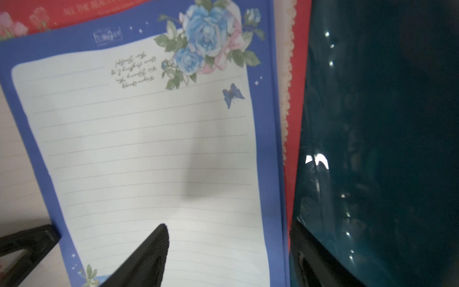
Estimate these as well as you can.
Prompt: What is the lateral distance, with direction, from the gripper tips to the blue-bordered stationery paper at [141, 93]?
Response: Left by 2.1 in.

Prompt: how much further does the gripper need to advance to be level with the blue-bordered stationery paper
Response: About 1.5 in.

Prompt: In the gripper frame, how far must I translate up or down so I'm aligned with the blue-bordered stationery paper?
Response: Up by 2.7 in.

